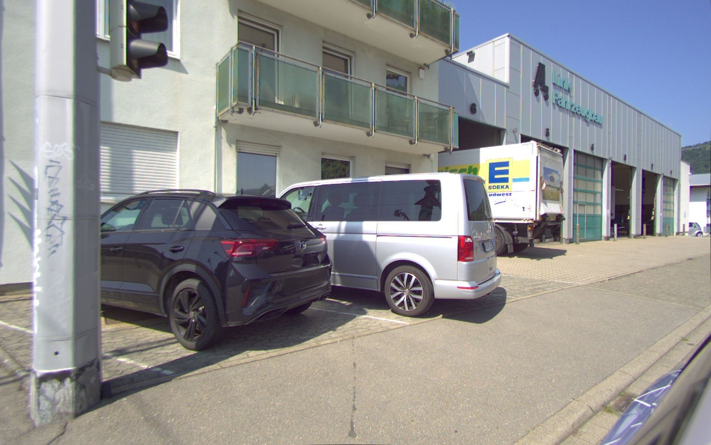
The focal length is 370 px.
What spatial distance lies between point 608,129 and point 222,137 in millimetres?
22869

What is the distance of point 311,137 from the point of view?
359 inches

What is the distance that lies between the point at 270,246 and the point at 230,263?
46cm

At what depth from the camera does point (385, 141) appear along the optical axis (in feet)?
32.5

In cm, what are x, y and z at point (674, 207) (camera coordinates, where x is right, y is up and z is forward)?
(2754, 84, 3122)

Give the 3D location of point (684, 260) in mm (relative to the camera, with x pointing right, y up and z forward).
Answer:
(11523, -1410, 12697)

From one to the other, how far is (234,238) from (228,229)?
0.23 m

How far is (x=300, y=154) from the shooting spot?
893 cm

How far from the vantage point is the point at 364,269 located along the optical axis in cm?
535

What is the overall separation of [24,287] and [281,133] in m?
5.42

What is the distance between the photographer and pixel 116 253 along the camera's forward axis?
13.4 ft

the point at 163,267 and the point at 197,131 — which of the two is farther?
the point at 197,131

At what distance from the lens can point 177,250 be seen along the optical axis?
143 inches

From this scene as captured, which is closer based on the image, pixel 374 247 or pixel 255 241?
pixel 255 241

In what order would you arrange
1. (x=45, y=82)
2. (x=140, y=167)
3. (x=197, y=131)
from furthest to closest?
(x=197, y=131), (x=140, y=167), (x=45, y=82)

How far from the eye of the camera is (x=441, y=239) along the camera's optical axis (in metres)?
4.75

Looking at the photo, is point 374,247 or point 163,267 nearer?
point 163,267

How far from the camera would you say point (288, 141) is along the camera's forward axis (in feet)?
28.6

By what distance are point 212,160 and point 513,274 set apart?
7.27 m

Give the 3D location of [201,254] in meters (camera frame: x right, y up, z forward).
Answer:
(-1.44, -0.33, 3.54)

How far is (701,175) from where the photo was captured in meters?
41.3

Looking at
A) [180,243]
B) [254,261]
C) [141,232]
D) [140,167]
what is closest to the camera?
[254,261]

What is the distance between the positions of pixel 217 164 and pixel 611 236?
23.7 meters
